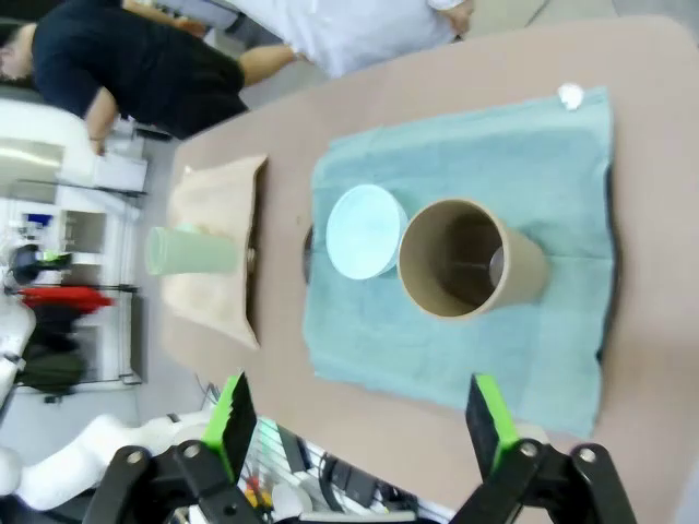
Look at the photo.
A crop window starts centred on the image; to move it farther from the cup, should it slide right or left?
1) right
2) left
=> 1) right
Of two statements, 'the cup is left of the centre' and 'the cup is right of the centre', which is true, the second or the first?
1) the first
2) the second
=> 1) the first
